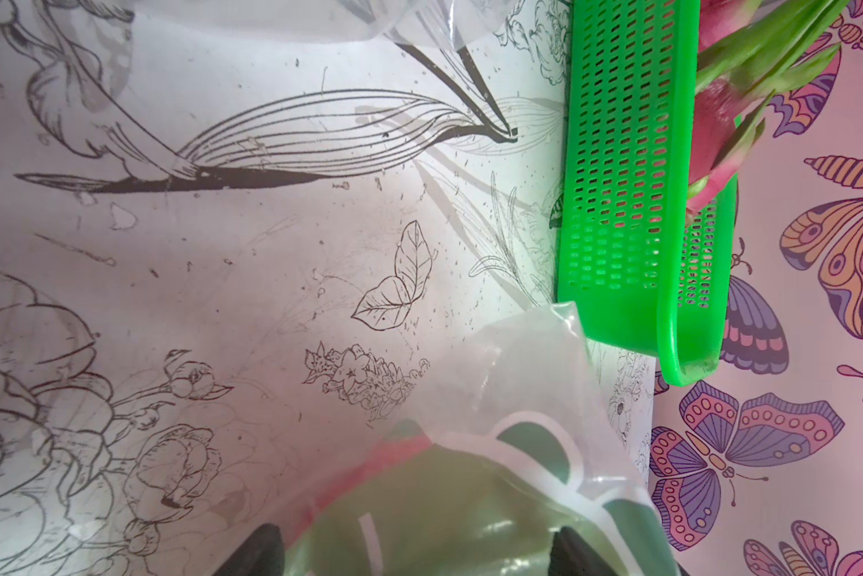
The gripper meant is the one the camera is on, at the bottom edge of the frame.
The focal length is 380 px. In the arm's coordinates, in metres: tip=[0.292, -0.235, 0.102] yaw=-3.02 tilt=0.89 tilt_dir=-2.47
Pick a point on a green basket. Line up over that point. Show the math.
Green basket: pixel (642, 266)
Spot straight below the gripper: (262, 456)
Gap right in the image ≈ 0.235 m
Gap up in the image ≈ 0.084 m
Image right, in the arm's axes = (cos(yaw), sin(yaw)) = (cos(-3.02), sin(-3.02)) = (-0.993, -0.121)
Image up, in the arm's axes = (-sin(yaw), cos(yaw)) = (0.121, -0.993)
Move = gap right * image right + gap up * image up = 0.235 * (-0.993, -0.121) + 0.084 * (0.121, -0.993) = (-0.223, -0.112) m
Goal = tip + move = (0.292, -0.235) + (-0.223, -0.112) = (0.069, -0.347) m
Distance to move = sqrt((-0.223)^2 + (-0.112)^2) = 0.250 m
Lined up already (within 0.02 m)? 0.250 >= 0.02, so no
